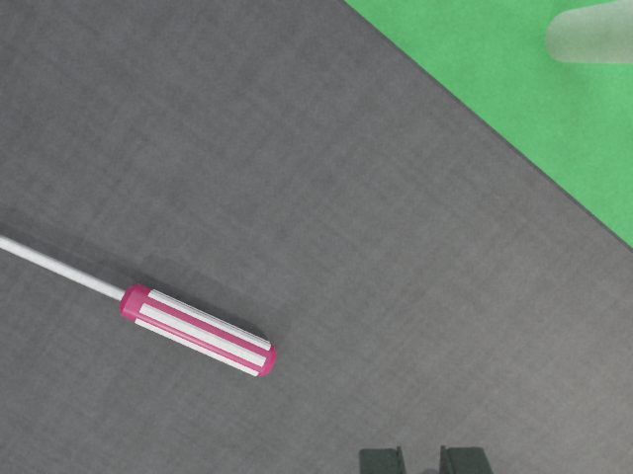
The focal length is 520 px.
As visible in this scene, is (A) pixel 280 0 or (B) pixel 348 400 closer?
(A) pixel 280 0

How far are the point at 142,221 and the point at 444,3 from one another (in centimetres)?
87.4

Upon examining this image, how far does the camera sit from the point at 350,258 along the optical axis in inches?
9.73

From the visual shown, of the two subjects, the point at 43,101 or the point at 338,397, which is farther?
the point at 338,397

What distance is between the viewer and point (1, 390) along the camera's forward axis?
27.3cm

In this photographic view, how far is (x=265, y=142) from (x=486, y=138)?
9.6cm

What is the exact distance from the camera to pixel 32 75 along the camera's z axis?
221 mm

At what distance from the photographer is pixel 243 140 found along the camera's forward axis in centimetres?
23.0

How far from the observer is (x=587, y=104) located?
1.00 m

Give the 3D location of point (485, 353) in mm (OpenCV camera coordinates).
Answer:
(85, 58, 263)

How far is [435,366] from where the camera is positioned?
266 millimetres

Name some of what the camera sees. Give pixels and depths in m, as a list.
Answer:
- screwdriver [168, 317]: 0.239 m

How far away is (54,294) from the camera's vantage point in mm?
254

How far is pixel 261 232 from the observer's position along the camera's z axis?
24.3 centimetres

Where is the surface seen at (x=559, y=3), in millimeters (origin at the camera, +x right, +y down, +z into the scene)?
(438, -422, 944)

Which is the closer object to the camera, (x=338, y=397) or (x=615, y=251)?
(x=615, y=251)

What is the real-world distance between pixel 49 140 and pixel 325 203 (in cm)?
12.5

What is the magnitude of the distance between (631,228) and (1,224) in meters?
1.16
